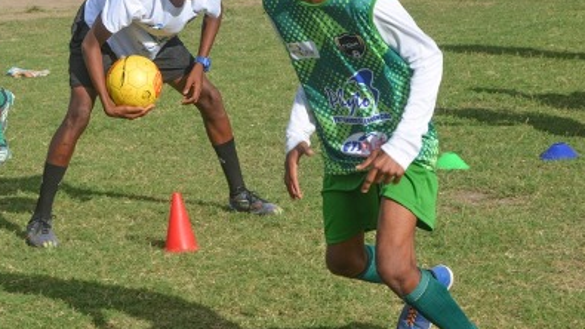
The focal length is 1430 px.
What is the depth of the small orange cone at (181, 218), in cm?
803.9
